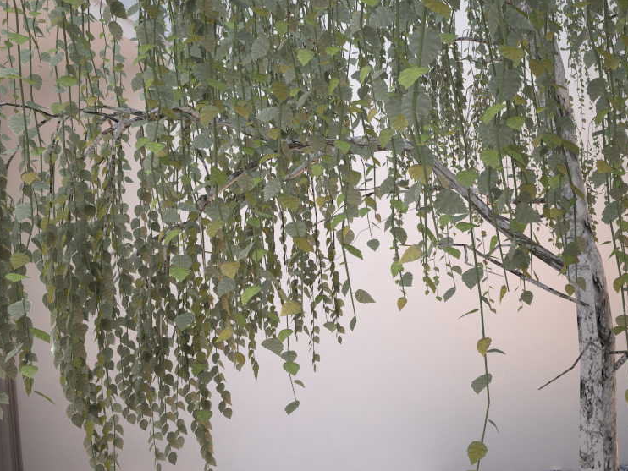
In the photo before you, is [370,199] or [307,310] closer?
[370,199]

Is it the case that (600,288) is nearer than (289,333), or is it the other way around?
(289,333)

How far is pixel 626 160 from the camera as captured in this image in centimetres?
375

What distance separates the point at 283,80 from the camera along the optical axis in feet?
3.78

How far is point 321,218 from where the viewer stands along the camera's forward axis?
4366 mm

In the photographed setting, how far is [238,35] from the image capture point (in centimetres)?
113

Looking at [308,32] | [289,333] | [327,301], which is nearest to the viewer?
[308,32]

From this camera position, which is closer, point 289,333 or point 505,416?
point 289,333

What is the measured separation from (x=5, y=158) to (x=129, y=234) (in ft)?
11.9

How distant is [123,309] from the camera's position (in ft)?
15.6

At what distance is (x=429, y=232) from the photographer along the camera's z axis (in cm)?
67

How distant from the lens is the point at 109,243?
133 cm

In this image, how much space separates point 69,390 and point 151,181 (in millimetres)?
346

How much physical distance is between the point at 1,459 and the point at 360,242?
236 cm

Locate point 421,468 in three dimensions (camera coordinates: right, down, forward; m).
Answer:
(0.59, 1.32, 4.02)

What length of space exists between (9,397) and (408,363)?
2350 millimetres

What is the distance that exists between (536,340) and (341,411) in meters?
1.19

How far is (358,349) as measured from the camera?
13.8 feet

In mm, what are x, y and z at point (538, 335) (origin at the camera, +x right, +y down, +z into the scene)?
(1217, 554, 3844)

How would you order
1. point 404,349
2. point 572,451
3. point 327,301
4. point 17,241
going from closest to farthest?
point 17,241 < point 327,301 < point 572,451 < point 404,349

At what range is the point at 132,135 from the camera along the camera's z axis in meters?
4.82

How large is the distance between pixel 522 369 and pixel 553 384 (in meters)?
0.20

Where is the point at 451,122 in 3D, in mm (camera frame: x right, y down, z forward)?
(393, -347, 2178)
